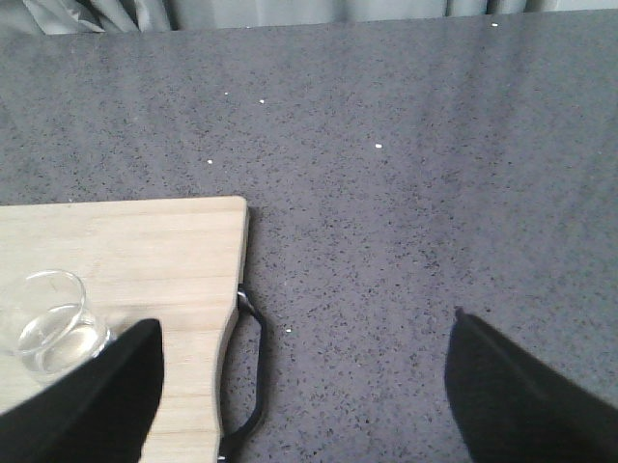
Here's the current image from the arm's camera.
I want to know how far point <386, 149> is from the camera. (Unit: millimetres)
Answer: 425 millimetres.
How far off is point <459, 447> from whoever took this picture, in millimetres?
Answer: 255 millimetres.
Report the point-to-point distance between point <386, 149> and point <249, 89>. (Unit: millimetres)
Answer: 174 millimetres.
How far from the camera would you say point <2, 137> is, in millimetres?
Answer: 469 millimetres.
